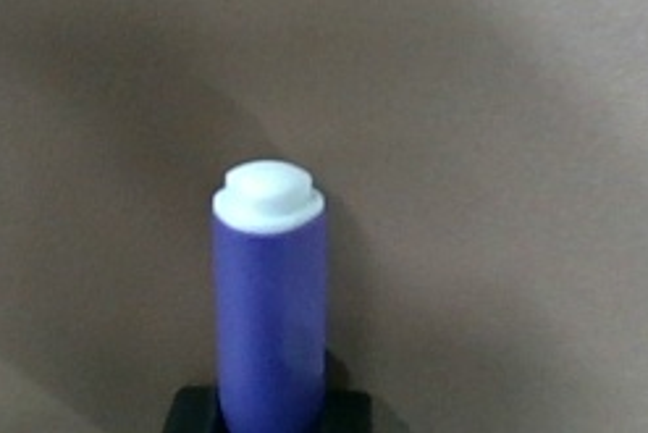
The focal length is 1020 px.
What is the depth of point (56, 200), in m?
0.145
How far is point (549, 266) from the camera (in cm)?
14.8
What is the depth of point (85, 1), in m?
0.137
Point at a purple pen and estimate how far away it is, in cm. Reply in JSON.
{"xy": [268, 208], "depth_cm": 13.5}
